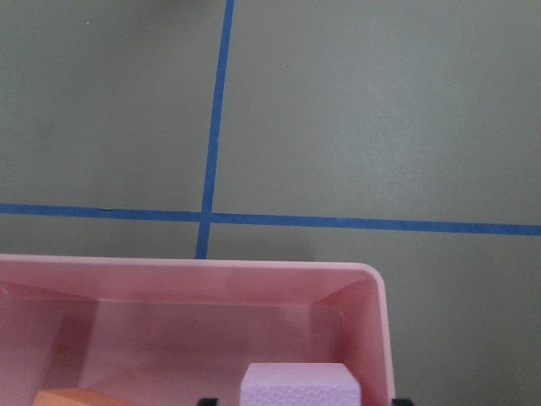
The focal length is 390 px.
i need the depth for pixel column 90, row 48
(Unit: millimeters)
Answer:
459 mm.
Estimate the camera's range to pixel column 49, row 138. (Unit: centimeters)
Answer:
41.0 cm.
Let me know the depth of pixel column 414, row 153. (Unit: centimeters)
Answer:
39.4 cm.
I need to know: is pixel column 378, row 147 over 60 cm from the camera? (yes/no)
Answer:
No.
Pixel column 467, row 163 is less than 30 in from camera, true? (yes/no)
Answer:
Yes.
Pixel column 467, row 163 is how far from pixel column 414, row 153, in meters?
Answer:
0.052 m.
